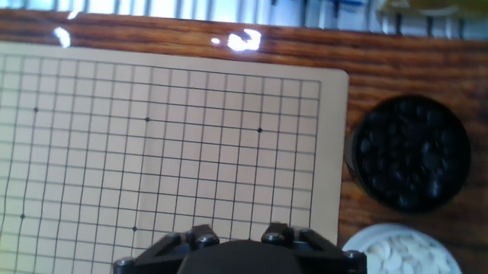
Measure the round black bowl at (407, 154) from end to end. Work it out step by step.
Actual span ~ 13.2 cm
Endpoints: (369, 112), (453, 196)
Apparent span = sqrt((453 - 369)**2 + (196 - 112)**2) = 119 px
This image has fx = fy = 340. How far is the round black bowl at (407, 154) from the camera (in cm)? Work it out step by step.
Distance = focal length * actual span / apparent span = 340 * 13.2 / 119 = 37.7 cm
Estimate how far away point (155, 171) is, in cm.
42.7
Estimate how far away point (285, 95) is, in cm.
43.0
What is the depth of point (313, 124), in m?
0.428
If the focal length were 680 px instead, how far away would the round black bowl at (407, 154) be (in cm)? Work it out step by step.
Distance = focal length * actual span / apparent span = 680 * 13.2 / 119 = 75.4 cm
